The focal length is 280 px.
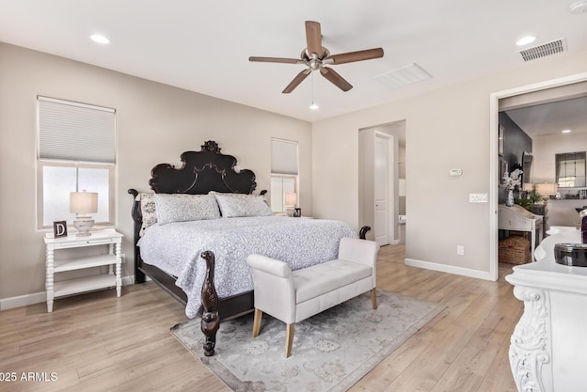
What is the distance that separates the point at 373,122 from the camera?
5.15 metres

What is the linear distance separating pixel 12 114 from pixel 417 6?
4135 mm

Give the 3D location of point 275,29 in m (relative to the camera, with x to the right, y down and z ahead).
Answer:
(-0.18, -1.60, 2.73)

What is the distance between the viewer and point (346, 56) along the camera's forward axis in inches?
98.0

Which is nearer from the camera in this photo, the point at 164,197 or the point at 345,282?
the point at 345,282

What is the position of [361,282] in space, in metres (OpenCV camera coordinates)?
(0.66, 0.84, 2.76)

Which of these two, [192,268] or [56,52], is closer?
[192,268]

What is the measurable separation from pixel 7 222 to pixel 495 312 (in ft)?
16.7

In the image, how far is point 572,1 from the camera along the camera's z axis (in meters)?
2.34

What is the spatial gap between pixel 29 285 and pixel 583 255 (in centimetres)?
448

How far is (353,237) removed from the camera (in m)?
3.42

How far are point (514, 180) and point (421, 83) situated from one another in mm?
2852

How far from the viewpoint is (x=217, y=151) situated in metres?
4.62

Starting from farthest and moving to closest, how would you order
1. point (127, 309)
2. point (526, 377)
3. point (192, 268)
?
point (127, 309) > point (192, 268) > point (526, 377)

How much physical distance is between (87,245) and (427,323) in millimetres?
3641

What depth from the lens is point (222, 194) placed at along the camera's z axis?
14.6ft

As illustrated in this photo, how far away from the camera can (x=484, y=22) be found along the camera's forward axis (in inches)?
104

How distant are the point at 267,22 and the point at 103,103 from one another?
239 centimetres

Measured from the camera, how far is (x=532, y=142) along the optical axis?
7.56 meters

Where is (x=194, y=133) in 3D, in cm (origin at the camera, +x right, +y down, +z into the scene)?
(-154, -96, 441)

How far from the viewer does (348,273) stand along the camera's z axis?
8.63ft

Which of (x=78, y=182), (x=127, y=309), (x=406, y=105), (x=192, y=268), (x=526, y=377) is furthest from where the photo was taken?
(x=406, y=105)

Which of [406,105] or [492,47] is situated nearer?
[492,47]
